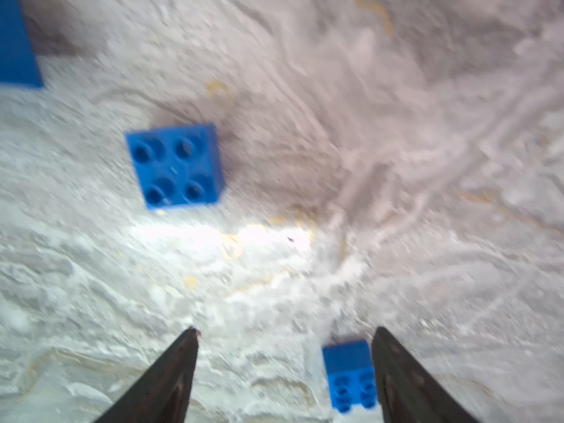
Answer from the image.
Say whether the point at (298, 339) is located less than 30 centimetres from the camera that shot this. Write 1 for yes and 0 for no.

1

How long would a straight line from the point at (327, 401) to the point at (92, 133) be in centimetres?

Around 22.8 centimetres.

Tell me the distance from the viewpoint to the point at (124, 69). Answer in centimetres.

Around 10.1 centimetres.

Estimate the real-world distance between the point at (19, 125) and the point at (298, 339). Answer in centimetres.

Around 18.6 centimetres.

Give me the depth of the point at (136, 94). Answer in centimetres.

Around 10.5 centimetres.

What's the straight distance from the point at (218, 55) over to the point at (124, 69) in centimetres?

Around 4.1 centimetres.

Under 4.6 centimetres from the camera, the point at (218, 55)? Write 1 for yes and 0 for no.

0

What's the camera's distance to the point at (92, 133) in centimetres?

Around 11.0 centimetres.

